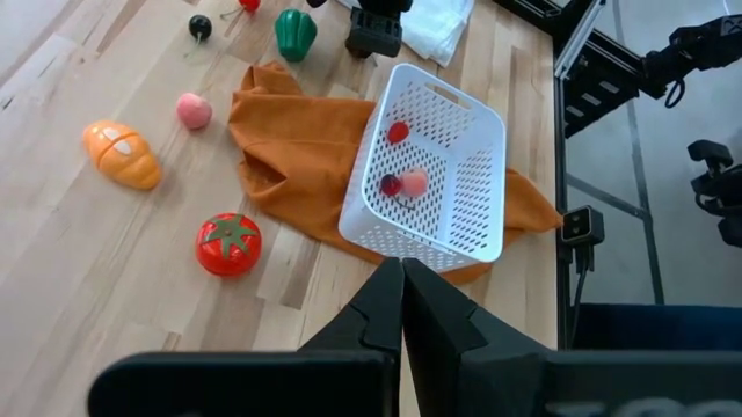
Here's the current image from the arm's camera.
If the robot turned its wrist camera as little as possible so that the tomato near x=227, y=239 just slipped out of view, would it turn right or left?
Right.
If the robot must leave behind whichever item appears nearer the top of the photo, which of the tomato near x=227, y=239 or the green pepper near x=295, y=23 does it take?
The tomato.
